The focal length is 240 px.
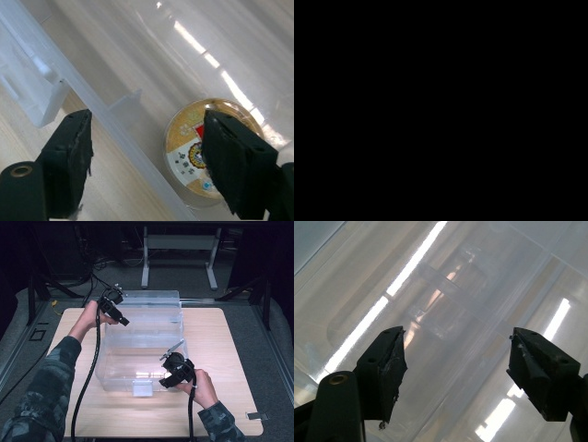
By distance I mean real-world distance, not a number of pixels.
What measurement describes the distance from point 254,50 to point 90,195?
0.18 meters

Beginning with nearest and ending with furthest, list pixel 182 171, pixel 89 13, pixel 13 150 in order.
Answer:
1. pixel 182 171
2. pixel 13 150
3. pixel 89 13

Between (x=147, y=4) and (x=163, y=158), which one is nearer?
(x=163, y=158)

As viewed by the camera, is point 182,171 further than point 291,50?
No

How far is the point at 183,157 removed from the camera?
0.557ft

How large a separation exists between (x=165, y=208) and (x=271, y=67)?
0.481ft

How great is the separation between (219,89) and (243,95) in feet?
0.07

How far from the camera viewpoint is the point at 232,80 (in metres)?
0.21

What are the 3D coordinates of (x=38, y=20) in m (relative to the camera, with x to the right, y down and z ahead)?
(-0.098, -0.081, 0.209)

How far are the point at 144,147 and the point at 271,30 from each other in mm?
150

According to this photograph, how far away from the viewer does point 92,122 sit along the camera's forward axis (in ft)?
0.65

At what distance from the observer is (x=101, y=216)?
0.607 feet

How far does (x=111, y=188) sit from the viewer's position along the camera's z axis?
0.620 feet

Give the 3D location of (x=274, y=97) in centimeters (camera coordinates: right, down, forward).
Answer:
(10.5, -1.1, 20.9)

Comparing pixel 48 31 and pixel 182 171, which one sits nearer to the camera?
pixel 182 171

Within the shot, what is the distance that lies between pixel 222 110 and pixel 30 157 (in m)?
0.15

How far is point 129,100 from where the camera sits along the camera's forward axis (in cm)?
20.2

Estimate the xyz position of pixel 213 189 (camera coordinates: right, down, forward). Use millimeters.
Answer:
(45, 54, 168)

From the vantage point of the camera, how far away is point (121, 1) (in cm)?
21.7

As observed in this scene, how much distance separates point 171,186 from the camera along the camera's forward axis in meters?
0.19

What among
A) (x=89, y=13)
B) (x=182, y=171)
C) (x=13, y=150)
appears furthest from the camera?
(x=89, y=13)

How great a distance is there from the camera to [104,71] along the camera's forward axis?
0.671ft

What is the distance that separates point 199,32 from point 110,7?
0.269 feet
